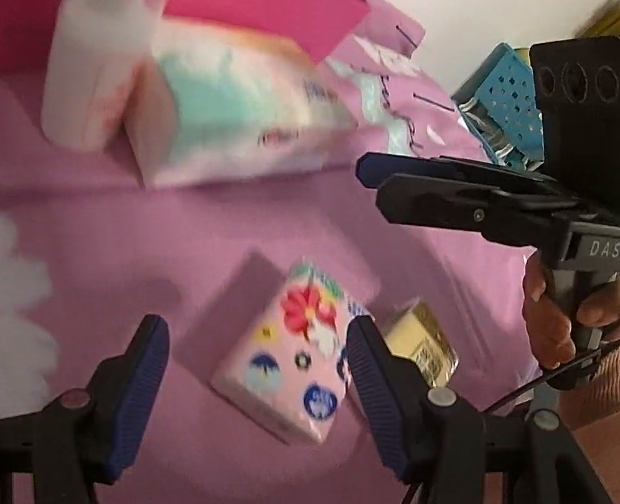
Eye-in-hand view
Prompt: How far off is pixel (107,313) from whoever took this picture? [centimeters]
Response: 14 centimeters

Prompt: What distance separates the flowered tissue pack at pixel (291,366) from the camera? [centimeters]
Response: 16 centimeters

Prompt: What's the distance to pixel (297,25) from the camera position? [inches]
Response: 10 inches

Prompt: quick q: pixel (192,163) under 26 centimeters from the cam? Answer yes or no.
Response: yes

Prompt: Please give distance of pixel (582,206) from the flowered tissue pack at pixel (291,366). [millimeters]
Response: 155 millimeters

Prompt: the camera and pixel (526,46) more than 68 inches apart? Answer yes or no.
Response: no

